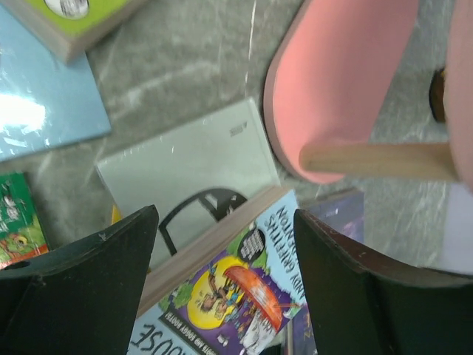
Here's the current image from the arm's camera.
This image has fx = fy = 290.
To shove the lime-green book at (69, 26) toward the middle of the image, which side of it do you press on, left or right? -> Left
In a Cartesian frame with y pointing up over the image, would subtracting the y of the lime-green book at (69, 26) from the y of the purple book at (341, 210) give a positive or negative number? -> Negative
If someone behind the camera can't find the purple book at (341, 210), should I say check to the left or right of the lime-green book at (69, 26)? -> Right
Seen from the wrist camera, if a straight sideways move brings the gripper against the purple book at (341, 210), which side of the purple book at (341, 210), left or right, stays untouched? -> Right
